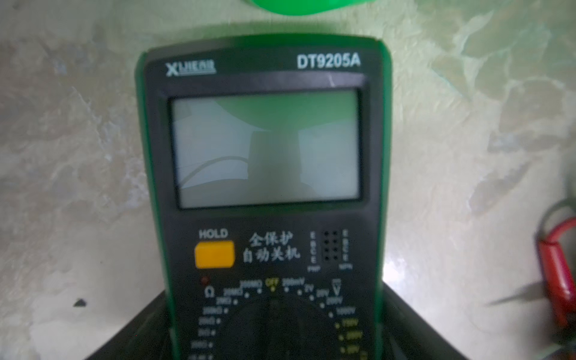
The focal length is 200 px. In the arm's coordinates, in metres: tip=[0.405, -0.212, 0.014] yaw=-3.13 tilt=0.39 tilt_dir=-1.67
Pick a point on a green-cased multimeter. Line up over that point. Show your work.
Green-cased multimeter: pixel (265, 113)
Where the gripper would land: (280, 289)
Offset right in the image ≈ -0.006 m
Offset up in the image ≈ 0.070 m
Image right, in the arm's axes = (cos(yaw), sin(yaw)) = (cos(-3.13), sin(-3.13)) = (-1.000, -0.012)
Image up, in the arm's axes = (-sin(yaw), cos(yaw)) = (0.012, -1.000)
Move = offset right × image right + offset up × image up = -0.006 × (-1.000, -0.012) + 0.070 × (0.012, -1.000) = (0.007, -0.070) m
Goal = tip + move = (0.405, -0.212) + (0.007, -0.070) = (0.412, -0.282) m
Length of the move = √(0.007² + (-0.070)²) = 0.070 m
Lined up already (within 0.02 m)? 0.070 ≥ 0.02, so no
